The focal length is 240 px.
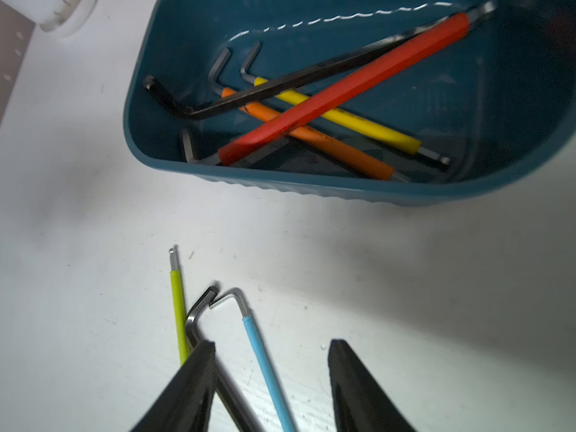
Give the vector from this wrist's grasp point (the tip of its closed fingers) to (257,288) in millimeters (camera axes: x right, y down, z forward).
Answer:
(-16, 1, 86)

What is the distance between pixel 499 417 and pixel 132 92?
288mm

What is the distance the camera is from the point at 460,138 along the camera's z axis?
15.9 centimetres

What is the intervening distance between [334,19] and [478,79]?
11.3cm

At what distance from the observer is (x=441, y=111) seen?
0.539ft

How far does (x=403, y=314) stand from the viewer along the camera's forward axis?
15.4 cm

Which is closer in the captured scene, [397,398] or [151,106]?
[397,398]

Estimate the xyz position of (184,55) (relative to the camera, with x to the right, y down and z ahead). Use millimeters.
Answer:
(-90, -129, 201)

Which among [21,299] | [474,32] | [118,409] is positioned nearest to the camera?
[474,32]

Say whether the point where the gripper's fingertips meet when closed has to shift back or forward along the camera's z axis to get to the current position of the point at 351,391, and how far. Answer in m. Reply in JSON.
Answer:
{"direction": "back", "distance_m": 0.022}

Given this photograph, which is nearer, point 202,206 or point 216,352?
point 216,352

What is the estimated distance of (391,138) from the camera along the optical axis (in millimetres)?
164

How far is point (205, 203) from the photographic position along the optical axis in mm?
209

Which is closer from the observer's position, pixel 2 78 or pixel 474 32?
pixel 474 32

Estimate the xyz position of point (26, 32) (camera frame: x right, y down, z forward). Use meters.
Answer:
(-0.482, -0.314, 0.406)

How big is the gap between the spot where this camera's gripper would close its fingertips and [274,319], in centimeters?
8.1

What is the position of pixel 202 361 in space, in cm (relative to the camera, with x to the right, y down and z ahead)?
(-2.9, 4.5, 7.9)

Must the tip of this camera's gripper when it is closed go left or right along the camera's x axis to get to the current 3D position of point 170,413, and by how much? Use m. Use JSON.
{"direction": "left", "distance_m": 0.023}

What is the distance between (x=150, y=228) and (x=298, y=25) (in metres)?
0.21

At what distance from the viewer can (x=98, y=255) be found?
0.769 ft

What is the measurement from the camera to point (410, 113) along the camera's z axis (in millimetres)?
170

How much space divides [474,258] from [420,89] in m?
0.11

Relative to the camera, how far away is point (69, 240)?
0.25 meters

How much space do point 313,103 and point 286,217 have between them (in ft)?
0.26

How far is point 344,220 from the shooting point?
0.17 metres

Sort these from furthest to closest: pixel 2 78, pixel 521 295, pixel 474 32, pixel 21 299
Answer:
1. pixel 2 78
2. pixel 21 299
3. pixel 474 32
4. pixel 521 295
